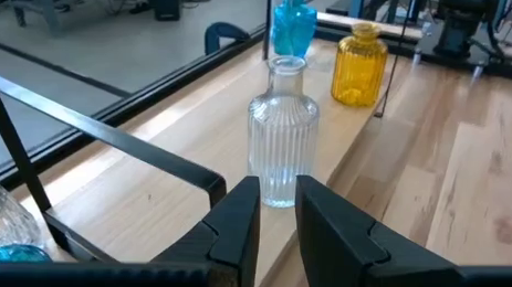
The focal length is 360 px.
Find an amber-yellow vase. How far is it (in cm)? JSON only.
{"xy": [363, 52], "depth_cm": 43.8}
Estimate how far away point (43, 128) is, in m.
2.044
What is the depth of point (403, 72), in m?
0.656
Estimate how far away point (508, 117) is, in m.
0.530
